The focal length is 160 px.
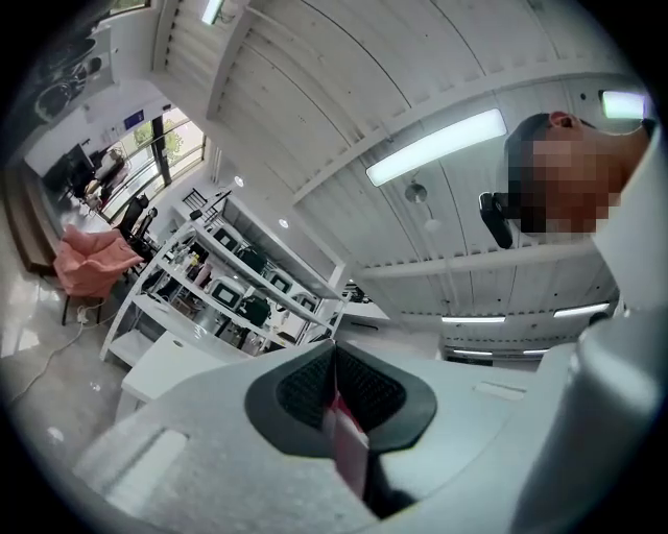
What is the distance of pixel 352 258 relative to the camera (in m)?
3.167

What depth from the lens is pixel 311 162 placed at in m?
1.876

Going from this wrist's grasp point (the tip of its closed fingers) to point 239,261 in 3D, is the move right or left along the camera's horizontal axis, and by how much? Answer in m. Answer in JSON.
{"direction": "left", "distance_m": 0.893}

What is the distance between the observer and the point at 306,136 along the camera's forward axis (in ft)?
5.215

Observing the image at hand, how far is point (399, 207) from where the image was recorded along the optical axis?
190.6cm

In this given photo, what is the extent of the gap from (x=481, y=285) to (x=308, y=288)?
9.973ft

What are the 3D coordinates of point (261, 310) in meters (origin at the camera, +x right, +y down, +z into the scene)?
(-0.770, 0.474, 1.513)

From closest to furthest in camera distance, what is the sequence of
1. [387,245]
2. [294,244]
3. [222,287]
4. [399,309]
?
[222,287] → [387,245] → [399,309] → [294,244]

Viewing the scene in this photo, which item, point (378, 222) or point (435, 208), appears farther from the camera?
point (378, 222)

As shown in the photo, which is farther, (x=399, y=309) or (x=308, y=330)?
(x=399, y=309)

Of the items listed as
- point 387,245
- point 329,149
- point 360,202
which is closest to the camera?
point 329,149

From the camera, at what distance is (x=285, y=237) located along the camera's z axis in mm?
6197

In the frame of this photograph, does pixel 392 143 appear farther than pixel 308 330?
No

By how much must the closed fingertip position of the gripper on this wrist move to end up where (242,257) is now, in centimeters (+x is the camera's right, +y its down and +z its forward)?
(-99.7, -13.6, 142.4)

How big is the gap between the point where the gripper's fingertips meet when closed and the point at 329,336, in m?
1.976

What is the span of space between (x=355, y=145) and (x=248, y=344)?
5555 mm

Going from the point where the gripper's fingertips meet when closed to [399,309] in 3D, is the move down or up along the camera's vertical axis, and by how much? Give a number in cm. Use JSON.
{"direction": "down", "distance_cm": 121.9}

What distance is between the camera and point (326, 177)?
178.4 cm

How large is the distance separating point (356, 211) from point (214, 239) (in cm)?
183.4

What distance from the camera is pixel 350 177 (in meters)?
1.859

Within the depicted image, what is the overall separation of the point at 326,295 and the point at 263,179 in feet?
6.768

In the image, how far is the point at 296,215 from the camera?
2469mm

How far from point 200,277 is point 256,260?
68.8 cm

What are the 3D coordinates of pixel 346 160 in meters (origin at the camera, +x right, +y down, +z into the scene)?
(0.113, -1.138, 1.520)

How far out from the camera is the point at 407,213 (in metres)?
1.924

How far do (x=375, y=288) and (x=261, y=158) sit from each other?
348.6 cm

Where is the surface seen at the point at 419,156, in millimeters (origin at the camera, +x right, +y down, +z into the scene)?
(701, -909, 1078)
